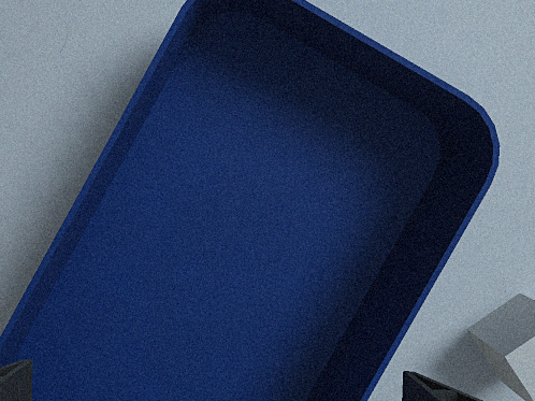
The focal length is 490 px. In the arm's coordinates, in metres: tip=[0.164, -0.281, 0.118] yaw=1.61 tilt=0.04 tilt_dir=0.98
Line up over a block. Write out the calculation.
Block: pixel (529, 351)
Spot straight below the gripper: (213, 251)
Gap right in the picture ≈ 0.179 m
Gap up in the picture ≈ -0.044 m
Picture right, in the arm's axes = (cos(yaw), sin(yaw)) = (cos(1.61), sin(1.61)) = (-0.039, 0.999)
Picture up, in the arm's axes = (-sin(yaw), cos(yaw)) = (-0.999, -0.039)
Move = gap right · picture right + gap up · picture up = 0.179 · (-0.039, 0.999) + (-0.044) · (-0.999, -0.039) = (0.037, 0.181) m
Target = tip + move = (0.164, -0.281) + (0.037, 0.181) = (0.201, -0.100) m
Distance to move = √(0.037² + 0.181²) = 0.185 m
Lined up before the move (within 0.02 m)? 0.185 ≥ 0.02, so no
